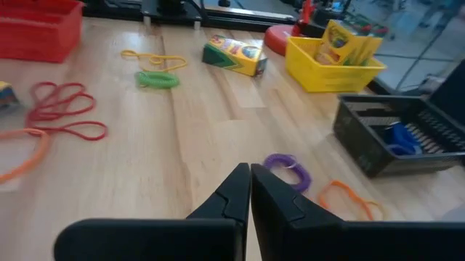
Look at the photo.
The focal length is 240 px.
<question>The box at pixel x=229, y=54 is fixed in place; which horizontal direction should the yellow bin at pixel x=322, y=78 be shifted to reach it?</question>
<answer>left</answer>
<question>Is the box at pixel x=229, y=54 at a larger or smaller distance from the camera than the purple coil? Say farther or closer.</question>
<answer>farther</answer>
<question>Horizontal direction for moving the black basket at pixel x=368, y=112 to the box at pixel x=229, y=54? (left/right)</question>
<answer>left</answer>
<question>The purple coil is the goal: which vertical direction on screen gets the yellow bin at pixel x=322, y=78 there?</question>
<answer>down</answer>
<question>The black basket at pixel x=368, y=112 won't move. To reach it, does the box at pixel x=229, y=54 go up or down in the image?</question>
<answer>down</answer>
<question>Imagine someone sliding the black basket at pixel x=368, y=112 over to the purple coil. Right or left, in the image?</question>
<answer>left</answer>
